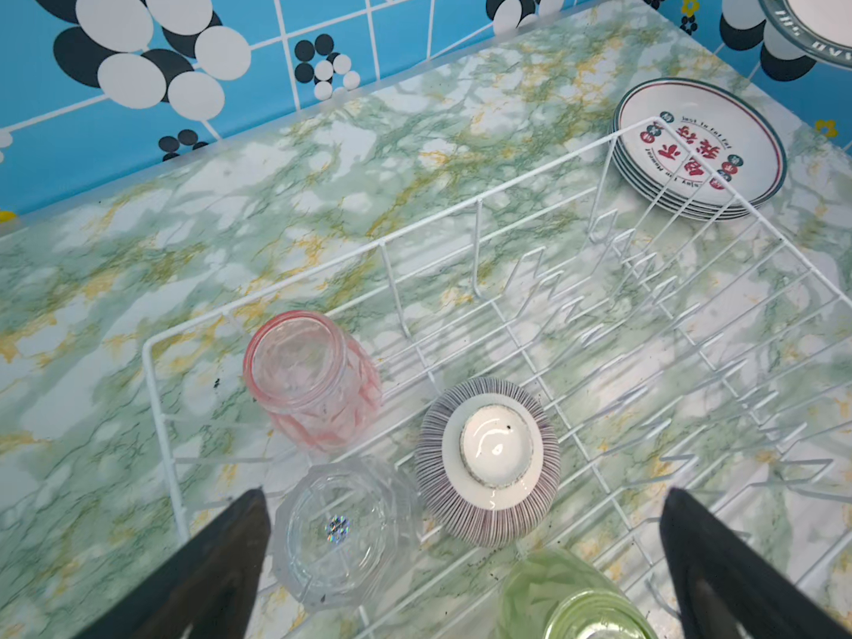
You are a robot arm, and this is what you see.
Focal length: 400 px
[request] What's the sideways correction so the jaws line up with the dish rack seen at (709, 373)? (Unit: cm)
[reply] Right: 24.0 centimetres.
[request] left or right for the green tumbler
[reply] Right.
[request] How far is it, along the gripper's heading, from the fingertips to the green tumbler? (Unit: cm)
[reply] 4.5 centimetres.
[request] What is the forward (approach-axis) distance from the jaw tips to the dish rack? (Unit: cm)
[reply] 24.3 centimetres.
